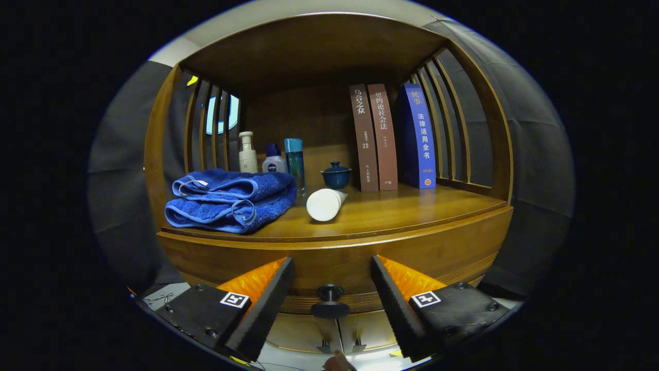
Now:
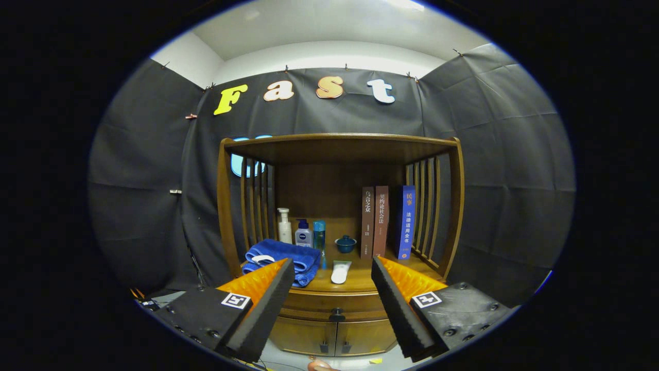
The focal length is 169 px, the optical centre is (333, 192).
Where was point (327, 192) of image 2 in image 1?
[305, 116]
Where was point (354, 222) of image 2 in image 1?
[347, 149]
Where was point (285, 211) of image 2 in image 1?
[247, 134]
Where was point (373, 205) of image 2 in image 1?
[367, 106]
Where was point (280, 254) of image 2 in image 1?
[226, 180]
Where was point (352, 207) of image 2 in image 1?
[341, 130]
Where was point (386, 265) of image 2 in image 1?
on the gripper
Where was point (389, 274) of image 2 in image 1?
on the gripper
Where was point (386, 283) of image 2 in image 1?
on the gripper
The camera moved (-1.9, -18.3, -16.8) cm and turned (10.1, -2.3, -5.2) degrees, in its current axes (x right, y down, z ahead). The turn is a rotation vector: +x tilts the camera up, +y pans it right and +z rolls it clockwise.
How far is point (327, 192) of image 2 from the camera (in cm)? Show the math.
In image 1: (305, 116)
Lens distortion: too large to triangulate
Depth ≈ 66.2 cm
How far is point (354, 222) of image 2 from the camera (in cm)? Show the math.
In image 1: (347, 149)
Lens distortion: too large to triangulate
Depth ≈ 65.4 cm
